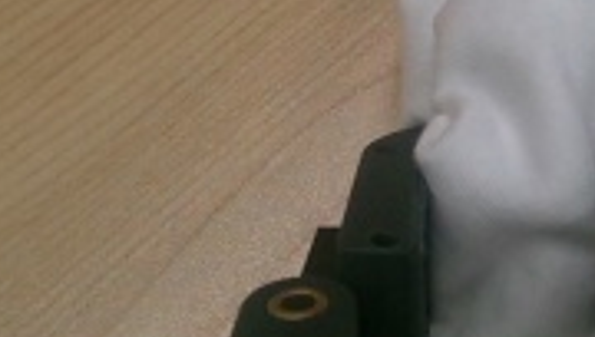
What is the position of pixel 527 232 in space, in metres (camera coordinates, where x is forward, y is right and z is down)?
(0.088, 0.029, 0.008)

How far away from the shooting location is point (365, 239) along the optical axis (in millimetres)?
76

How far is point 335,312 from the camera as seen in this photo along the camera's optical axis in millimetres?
69

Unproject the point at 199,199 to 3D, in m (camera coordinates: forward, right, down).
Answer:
(0.118, -0.015, 0.005)

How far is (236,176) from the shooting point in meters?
0.119

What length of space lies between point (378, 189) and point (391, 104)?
0.101 ft

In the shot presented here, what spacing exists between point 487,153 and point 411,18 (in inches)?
1.35

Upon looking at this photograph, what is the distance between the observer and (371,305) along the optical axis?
0.245ft

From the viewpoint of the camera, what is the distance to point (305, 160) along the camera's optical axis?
11.8cm

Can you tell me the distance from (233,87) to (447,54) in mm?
41

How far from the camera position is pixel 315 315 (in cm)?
6.9

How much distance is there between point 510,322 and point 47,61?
87mm

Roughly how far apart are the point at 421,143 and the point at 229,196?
0.118 feet

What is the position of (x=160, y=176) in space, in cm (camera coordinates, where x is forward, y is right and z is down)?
(12.0, -2.1, 0.1)

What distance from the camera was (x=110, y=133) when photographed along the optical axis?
123 mm

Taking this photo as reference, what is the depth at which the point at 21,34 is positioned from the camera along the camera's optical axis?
5.15 inches

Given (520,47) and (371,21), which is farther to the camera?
(371,21)

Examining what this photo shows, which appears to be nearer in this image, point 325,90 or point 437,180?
point 437,180

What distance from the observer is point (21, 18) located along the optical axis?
0.132 metres
